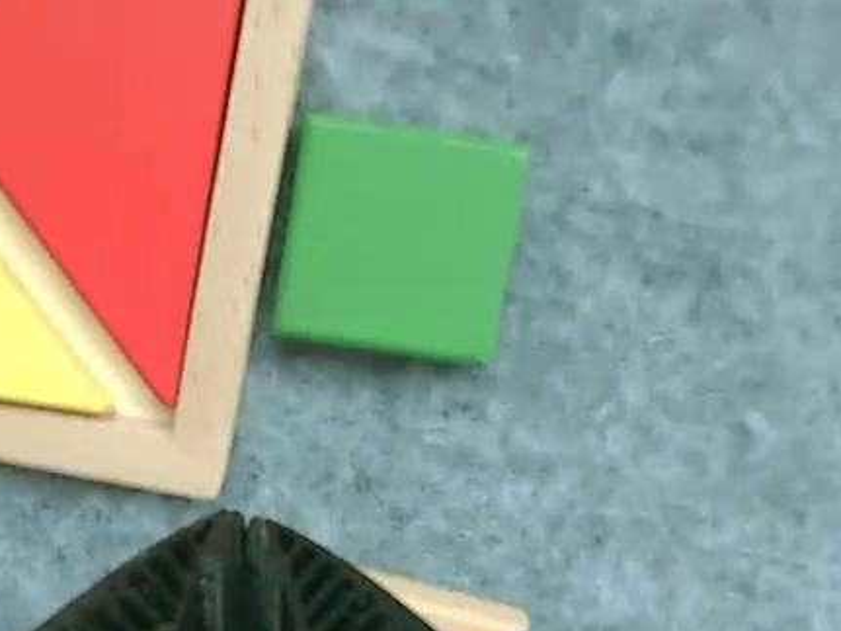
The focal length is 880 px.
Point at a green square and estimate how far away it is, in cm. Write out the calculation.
Pixel: (397, 239)
Opposite edges: (286, 222), (512, 258)
Apparent span = sqrt((512 - 286)^2 + (258 - 222)^2) = 229 px
Real span: about 3.5 cm
Distance from the camera = focal length * real span / apparent span = 880 * 3.5 / 229 = 13.4 cm
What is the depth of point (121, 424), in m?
0.145
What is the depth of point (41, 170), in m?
0.137
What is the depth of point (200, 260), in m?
0.141
